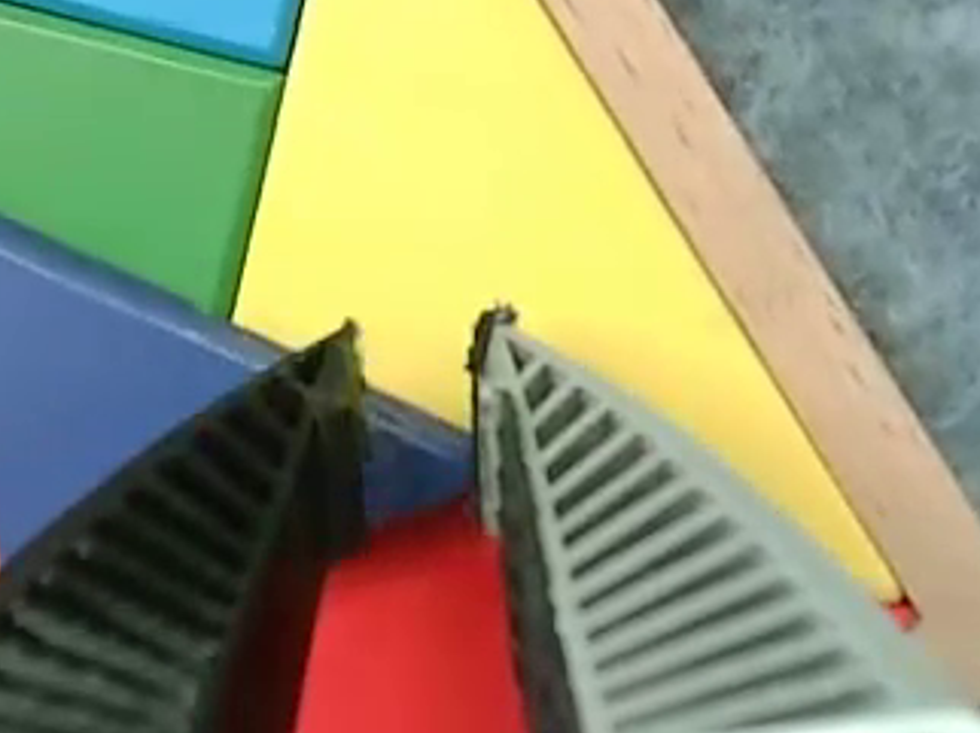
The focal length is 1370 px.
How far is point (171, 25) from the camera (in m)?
0.133
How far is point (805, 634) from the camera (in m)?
0.086
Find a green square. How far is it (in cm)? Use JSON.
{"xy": [117, 141], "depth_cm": 13.4}
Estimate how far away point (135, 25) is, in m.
0.134
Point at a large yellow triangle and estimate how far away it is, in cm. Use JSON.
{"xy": [455, 171], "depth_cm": 13.1}
